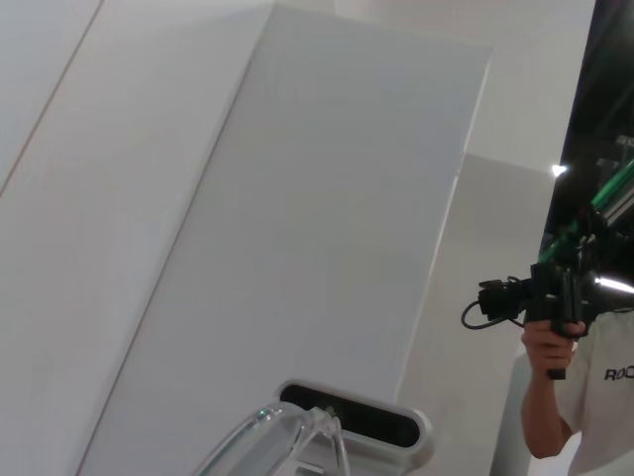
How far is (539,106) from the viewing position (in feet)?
7.476

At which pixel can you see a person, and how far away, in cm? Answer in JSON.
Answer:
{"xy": [571, 396], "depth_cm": 110.7}

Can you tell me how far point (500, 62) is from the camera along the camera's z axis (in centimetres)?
236.3

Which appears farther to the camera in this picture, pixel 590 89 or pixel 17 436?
pixel 590 89

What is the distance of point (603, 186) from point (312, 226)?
18.484ft

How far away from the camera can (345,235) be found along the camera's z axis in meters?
0.925

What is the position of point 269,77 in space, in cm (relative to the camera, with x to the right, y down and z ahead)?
(-6.9, -27.8, 103.1)

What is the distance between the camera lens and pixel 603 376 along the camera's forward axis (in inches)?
42.27

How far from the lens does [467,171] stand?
2.205 m

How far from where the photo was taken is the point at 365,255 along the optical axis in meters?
0.913

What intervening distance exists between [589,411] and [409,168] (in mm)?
546

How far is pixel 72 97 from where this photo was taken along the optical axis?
0.606m

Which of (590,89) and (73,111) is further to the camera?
(590,89)

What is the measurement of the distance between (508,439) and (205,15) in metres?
1.670

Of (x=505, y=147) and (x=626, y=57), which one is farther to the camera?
(x=626, y=57)

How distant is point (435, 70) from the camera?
1.007 metres

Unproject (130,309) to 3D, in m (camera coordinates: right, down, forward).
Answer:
(-0.256, 0.098, 0.862)

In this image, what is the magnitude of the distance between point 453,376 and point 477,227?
52.8cm
